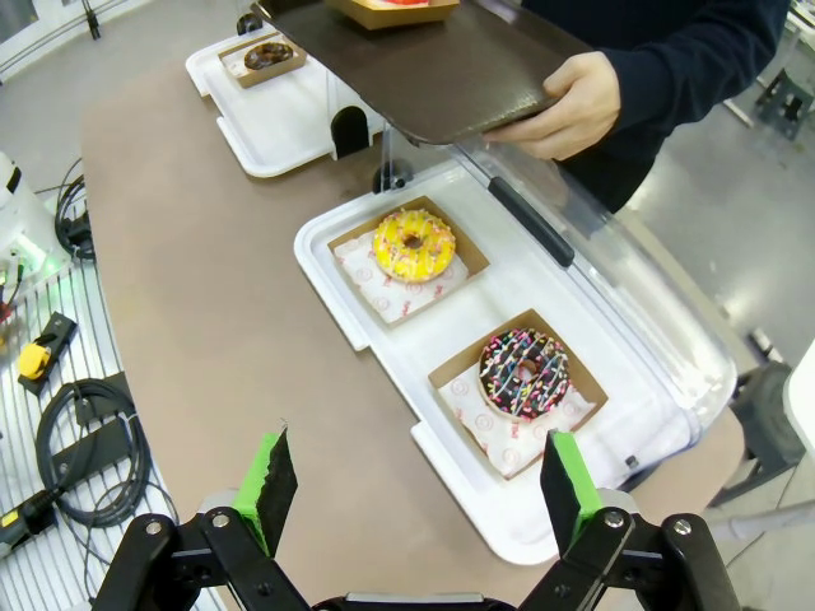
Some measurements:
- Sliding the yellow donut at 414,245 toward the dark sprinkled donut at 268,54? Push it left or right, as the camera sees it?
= left
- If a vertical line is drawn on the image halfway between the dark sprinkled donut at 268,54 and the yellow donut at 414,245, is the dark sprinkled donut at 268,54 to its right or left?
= left
